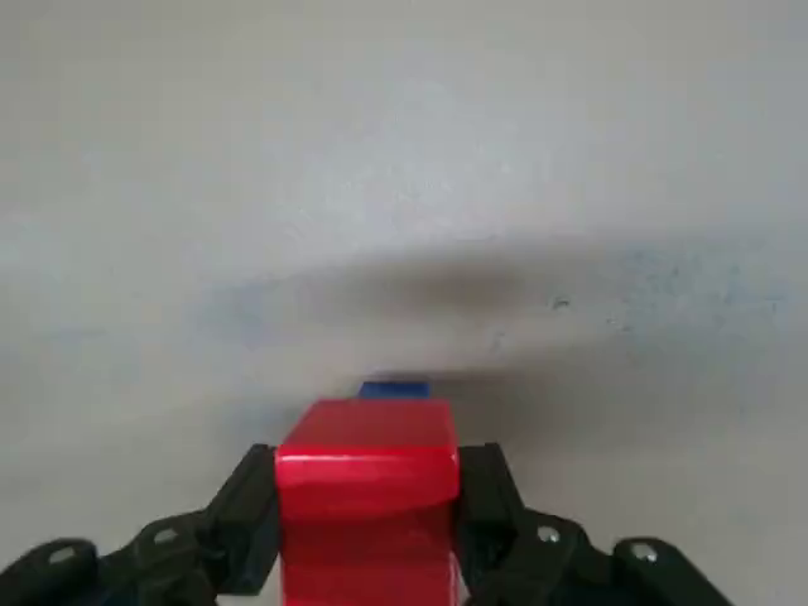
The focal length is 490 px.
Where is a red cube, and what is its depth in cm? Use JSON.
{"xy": [366, 467], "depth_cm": 12.2}
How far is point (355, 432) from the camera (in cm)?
13.5
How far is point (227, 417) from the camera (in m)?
0.242
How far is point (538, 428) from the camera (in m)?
0.232
